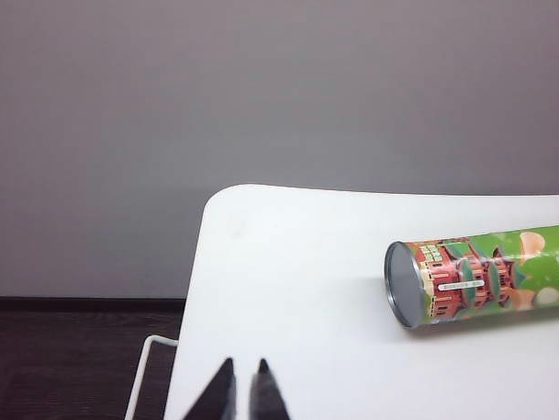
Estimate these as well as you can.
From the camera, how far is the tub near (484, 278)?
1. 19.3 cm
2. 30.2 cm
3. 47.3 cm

2

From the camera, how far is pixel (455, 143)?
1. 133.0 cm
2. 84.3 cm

2

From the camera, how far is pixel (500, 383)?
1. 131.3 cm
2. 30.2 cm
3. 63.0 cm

2

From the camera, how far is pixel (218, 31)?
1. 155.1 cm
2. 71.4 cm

2

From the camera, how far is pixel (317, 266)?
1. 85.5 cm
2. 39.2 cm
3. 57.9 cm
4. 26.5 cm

2

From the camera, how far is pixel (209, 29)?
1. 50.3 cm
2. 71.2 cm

2

